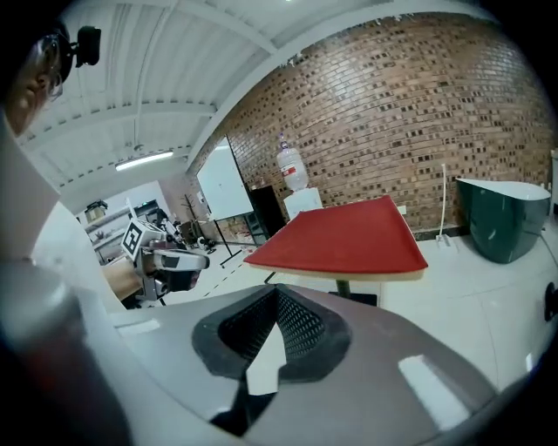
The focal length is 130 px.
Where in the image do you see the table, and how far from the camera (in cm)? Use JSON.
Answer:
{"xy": [351, 273], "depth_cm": 29.7}

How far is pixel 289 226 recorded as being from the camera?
794 millimetres

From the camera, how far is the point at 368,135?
3.308 feet

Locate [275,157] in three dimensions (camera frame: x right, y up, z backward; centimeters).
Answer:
(-4.6, 85.6, -168.6)

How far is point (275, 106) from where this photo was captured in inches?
53.61

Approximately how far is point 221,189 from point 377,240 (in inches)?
69.48

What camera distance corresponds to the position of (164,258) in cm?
19.0

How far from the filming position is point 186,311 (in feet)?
0.186

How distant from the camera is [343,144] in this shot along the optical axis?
3.863 feet

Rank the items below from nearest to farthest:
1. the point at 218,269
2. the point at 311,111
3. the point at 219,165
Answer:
the point at 311,111
the point at 219,165
the point at 218,269

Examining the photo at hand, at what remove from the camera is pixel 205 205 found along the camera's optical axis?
3415mm

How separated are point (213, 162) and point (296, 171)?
1086 mm

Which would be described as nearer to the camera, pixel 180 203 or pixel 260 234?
pixel 260 234

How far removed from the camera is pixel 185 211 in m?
3.907

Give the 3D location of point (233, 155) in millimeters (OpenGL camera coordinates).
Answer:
(-479, 688, -1277)

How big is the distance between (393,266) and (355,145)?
4.367 ft

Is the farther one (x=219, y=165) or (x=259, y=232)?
(x=259, y=232)

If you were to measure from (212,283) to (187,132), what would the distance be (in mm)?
3204
